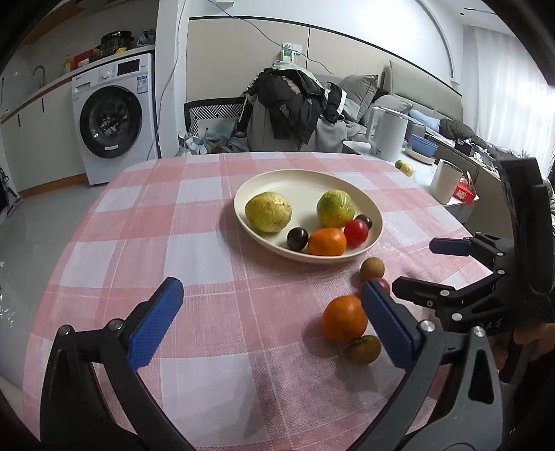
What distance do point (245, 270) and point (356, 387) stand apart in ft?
0.604

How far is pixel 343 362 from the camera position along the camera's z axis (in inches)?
6.40

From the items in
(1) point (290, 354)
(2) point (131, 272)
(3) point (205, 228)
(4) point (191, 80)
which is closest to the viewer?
(1) point (290, 354)

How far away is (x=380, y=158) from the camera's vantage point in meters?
0.995

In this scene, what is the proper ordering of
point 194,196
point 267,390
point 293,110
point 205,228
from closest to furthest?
1. point 267,390
2. point 205,228
3. point 194,196
4. point 293,110

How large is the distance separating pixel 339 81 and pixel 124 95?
6.483 ft

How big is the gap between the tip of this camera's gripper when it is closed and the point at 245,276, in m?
0.125

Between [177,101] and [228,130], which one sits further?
[228,130]

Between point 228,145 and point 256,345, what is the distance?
1.649 m

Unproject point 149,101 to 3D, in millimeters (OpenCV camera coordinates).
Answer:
(-879, -833, 1182)

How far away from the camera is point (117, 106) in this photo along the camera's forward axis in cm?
112.2

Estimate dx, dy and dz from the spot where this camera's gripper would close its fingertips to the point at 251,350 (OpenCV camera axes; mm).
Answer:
(-19, 91, 42)

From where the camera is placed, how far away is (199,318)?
0.194m

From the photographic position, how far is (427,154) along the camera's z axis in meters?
1.076

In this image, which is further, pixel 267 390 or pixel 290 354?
pixel 290 354

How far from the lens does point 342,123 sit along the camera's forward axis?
1.413m

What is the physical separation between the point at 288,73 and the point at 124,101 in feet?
3.940

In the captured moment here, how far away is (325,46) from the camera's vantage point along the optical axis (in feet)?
5.123

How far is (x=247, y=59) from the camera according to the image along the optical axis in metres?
1.557

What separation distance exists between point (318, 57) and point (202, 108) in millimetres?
1266

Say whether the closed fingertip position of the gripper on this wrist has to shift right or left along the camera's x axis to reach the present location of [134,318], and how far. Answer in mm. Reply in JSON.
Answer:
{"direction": "left", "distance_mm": 55}

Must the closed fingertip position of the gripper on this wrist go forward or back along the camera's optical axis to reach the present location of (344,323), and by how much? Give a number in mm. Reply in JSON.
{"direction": "forward", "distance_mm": 37}

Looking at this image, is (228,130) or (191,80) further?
(228,130)

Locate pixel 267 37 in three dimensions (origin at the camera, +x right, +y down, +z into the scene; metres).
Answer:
(-0.038, -1.647, 1.440)

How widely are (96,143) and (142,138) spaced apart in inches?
16.48

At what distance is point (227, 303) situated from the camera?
8.44 inches

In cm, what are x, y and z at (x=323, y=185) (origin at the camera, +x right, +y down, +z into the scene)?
(10.3, -6.4, 41.4)
